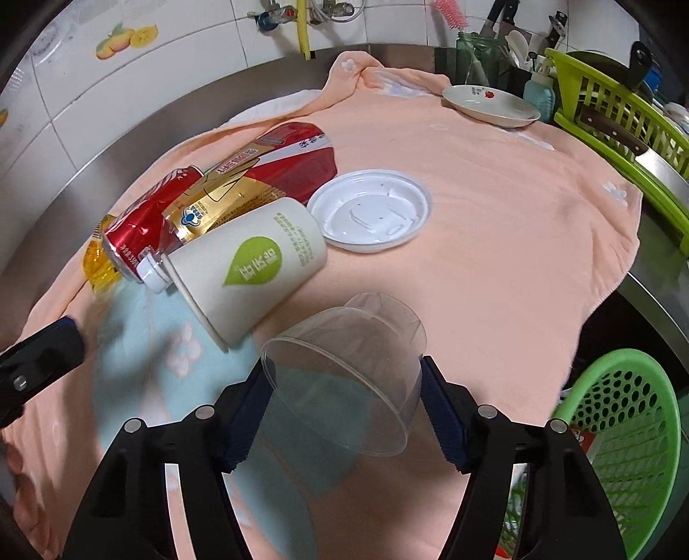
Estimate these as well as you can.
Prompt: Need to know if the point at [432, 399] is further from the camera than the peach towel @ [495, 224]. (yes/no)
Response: No.

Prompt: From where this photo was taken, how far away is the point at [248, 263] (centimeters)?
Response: 12.6 cm.

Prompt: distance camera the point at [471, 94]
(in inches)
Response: 14.3 in.

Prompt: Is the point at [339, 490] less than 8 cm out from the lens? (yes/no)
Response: No.

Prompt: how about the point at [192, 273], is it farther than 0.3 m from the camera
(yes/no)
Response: No.

